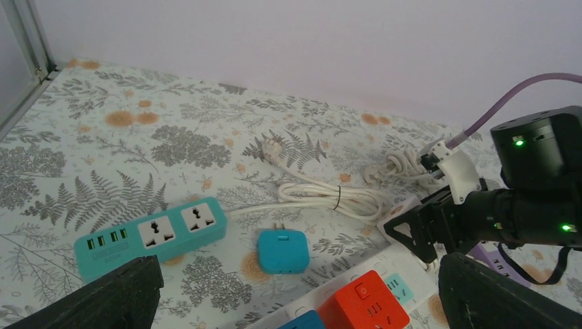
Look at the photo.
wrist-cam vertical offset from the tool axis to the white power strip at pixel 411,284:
Down: 23 centimetres.
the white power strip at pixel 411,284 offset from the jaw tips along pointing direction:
21 centimetres.
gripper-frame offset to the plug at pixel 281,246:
Left: 2 centimetres, down: 19 centimetres, forward: 23 centimetres.
